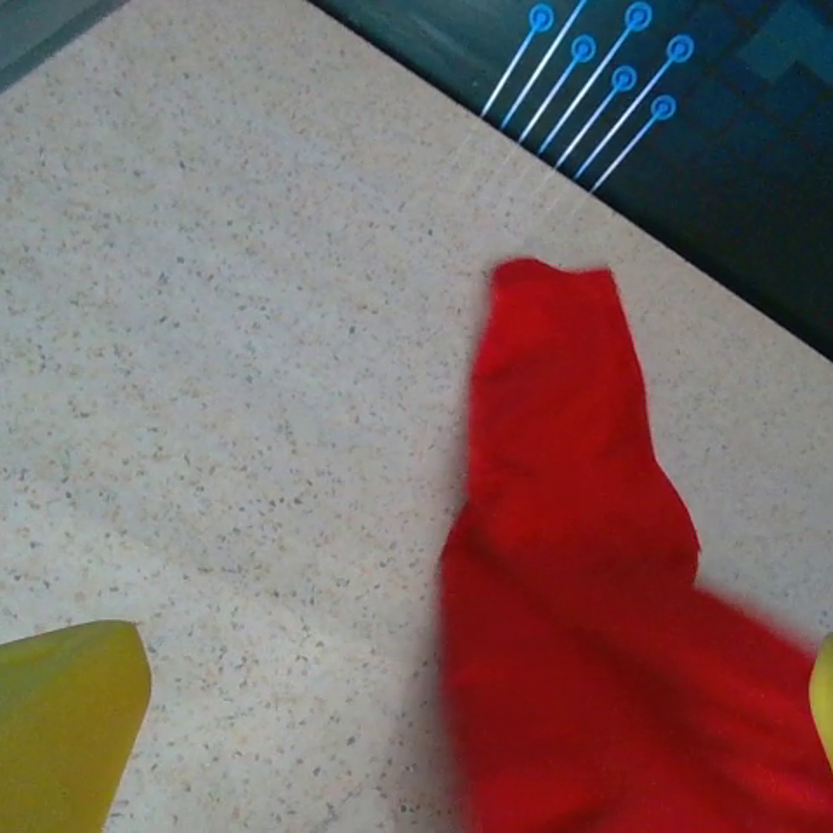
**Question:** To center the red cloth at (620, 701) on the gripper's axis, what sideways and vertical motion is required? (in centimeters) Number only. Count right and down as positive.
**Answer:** (7.3, 21.4)

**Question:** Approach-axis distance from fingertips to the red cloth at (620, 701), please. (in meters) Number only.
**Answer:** 0.174

